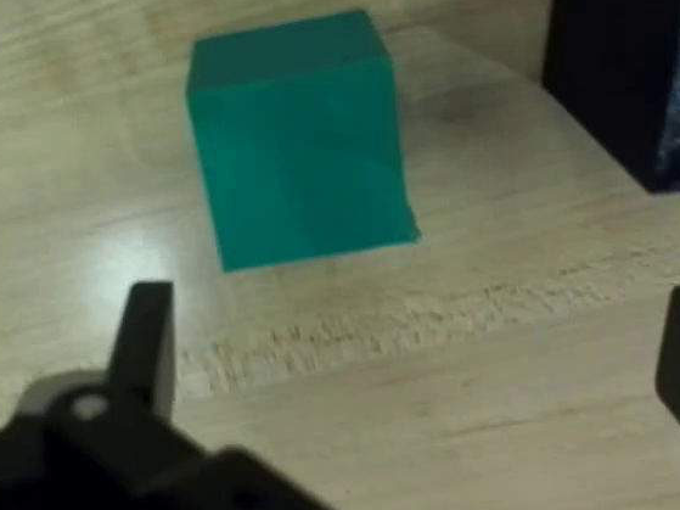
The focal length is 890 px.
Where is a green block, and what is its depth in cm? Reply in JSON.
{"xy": [290, 91], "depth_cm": 18.6}
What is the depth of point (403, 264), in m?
0.260
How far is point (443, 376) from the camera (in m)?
0.278
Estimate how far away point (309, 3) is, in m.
0.224
